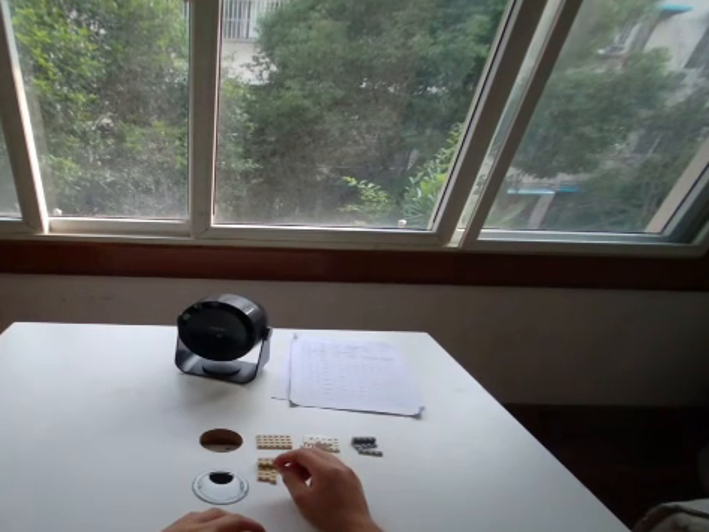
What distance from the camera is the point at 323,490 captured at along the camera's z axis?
1.436 ft

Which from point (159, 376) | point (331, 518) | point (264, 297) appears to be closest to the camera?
point (331, 518)

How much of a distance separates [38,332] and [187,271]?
710 mm

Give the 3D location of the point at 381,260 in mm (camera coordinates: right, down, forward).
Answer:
(80, -15, 1702)

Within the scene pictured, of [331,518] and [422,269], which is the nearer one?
[331,518]

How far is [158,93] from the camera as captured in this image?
7573 millimetres

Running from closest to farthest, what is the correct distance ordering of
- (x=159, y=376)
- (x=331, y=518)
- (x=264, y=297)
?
(x=331, y=518) < (x=159, y=376) < (x=264, y=297)

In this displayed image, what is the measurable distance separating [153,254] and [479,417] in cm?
112.1

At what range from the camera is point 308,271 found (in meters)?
1.707

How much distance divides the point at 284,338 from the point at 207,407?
12.70 inches

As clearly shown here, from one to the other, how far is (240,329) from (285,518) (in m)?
0.369

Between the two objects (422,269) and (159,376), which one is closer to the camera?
(159,376)

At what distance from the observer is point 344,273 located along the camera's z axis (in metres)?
1.782

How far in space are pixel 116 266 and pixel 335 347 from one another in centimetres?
90.2

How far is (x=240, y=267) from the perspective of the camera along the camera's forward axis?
1.597 m

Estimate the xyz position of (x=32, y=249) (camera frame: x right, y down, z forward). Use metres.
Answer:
(-0.969, -0.101, 1.300)

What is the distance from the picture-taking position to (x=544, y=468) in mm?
645

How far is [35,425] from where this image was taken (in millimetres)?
523

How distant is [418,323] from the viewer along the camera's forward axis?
2090mm

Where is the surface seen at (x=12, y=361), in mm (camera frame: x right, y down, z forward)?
(-599, 203, 693)

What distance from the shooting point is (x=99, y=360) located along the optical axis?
0.750m

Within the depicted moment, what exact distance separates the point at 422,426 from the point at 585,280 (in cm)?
143.9
